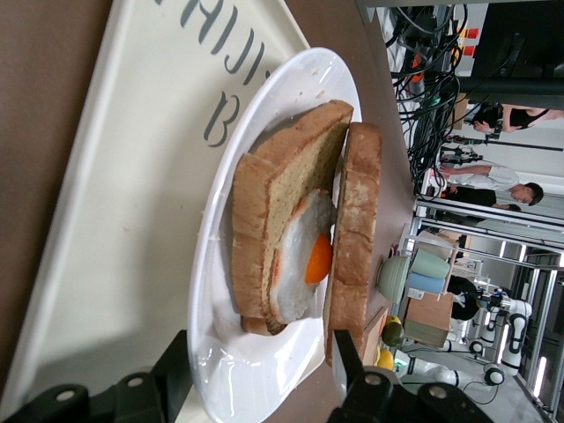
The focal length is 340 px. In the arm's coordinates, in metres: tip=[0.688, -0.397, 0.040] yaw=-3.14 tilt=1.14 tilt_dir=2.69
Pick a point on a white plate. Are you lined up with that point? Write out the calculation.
White plate: at (245, 372)
Spot straight below the gripper: (218, 326)
Error right in the picture ≈ 0.013 m
Error up in the picture ≈ -0.049 m
Picture right, in the arm's axes = (cos(yaw), sin(yaw)) = (cos(-3.14), sin(-3.14)) = (-1.000, -0.002)
Picture up, in the arm's axes = (-sin(yaw), cos(yaw)) = (0.002, -1.000)
Move = error right * picture right + error up * picture up = 0.013 * (-1.000, -0.002) + (-0.049) * (0.002, -1.000) = (-0.013, 0.049) m
New position = tip + move = (0.688, -0.397) + (-0.013, 0.049) = (0.675, -0.348) m
Distance to move = sqrt((-0.013)^2 + 0.049^2) = 0.051 m
Lined up (within 0.02 m)? 0.051 >= 0.02, so no
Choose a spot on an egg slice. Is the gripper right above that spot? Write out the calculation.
Egg slice: at (304, 251)
Spot straight below the gripper: (218, 326)
Error right in the picture ≈ 0.052 m
Error up in the picture ≈ 0.022 m
Picture right, in the arm's axes = (cos(yaw), sin(yaw)) = (cos(-3.14), sin(-3.14)) = (-1.000, -0.002)
Picture up, in the arm's axes = (-sin(yaw), cos(yaw)) = (0.002, -1.000)
Move = error right * picture right + error up * picture up = 0.052 * (-1.000, -0.002) + 0.022 * (0.002, -1.000) = (-0.052, -0.022) m
New position = tip + move = (0.688, -0.397) + (-0.052, -0.022) = (0.636, -0.419) m
Distance to move = sqrt((-0.052)^2 + (-0.022)^2) = 0.056 m
Lined up (within 0.02 m)? 0.056 >= 0.02, so no
